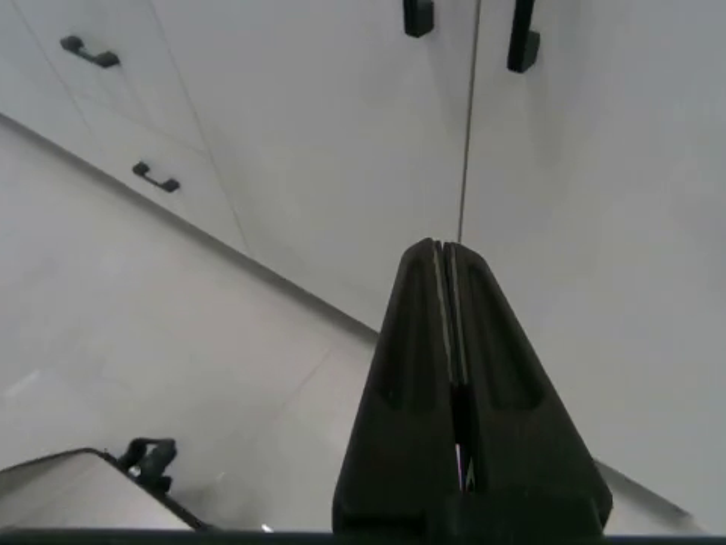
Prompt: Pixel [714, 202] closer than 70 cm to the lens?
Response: yes

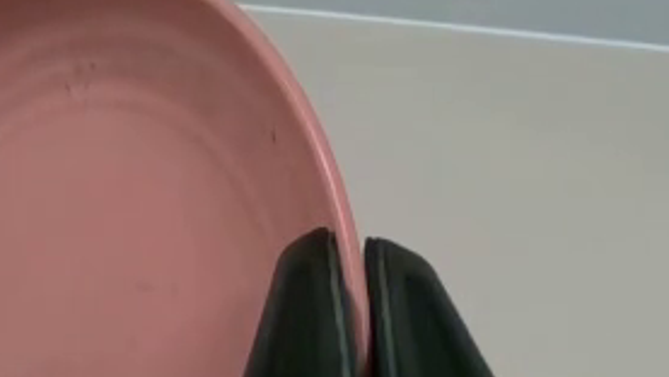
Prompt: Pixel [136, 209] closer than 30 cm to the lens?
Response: yes

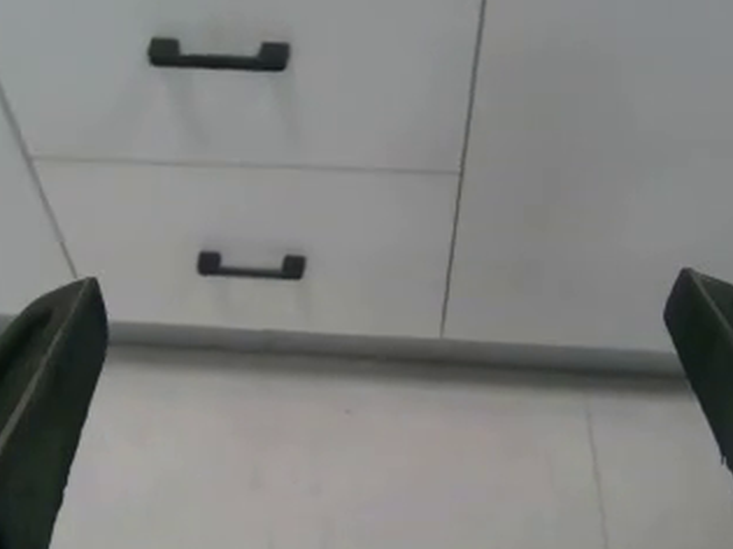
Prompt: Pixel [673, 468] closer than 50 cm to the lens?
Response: no

